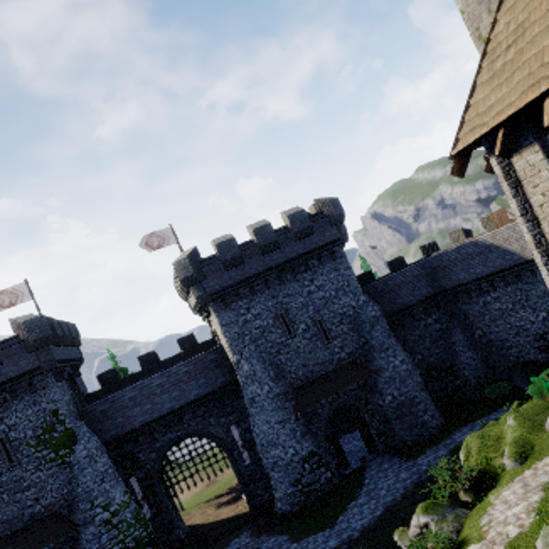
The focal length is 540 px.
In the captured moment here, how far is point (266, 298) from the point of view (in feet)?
117

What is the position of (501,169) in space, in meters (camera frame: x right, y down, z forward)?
(4.59, -2.11, 10.43)

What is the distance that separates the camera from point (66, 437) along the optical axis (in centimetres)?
3256

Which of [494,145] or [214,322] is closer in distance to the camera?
[494,145]

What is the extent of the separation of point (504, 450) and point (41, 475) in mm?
25288

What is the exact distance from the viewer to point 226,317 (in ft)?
115

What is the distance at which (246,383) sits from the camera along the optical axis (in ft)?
113

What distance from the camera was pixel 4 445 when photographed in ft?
105

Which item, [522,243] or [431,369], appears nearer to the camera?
[522,243]

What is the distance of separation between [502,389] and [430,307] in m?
7.62

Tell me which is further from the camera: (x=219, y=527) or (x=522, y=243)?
(x=219, y=527)

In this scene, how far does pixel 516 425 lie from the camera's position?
74.9 ft

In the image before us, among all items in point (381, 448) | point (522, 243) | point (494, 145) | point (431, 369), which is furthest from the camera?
point (431, 369)

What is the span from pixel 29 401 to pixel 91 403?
22.6 ft

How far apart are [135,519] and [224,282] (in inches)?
586

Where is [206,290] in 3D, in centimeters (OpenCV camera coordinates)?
(-410, 105, 3453)

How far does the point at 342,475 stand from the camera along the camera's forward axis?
3461cm

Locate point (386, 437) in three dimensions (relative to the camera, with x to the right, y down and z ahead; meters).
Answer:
(7.68, 10.98, 35.67)

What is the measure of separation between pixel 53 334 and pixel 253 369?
41.1ft

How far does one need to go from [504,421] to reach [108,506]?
2253cm

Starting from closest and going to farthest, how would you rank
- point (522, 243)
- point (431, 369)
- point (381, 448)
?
point (522, 243), point (381, 448), point (431, 369)

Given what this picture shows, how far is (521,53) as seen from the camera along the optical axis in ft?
30.0

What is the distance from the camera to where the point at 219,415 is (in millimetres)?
37289
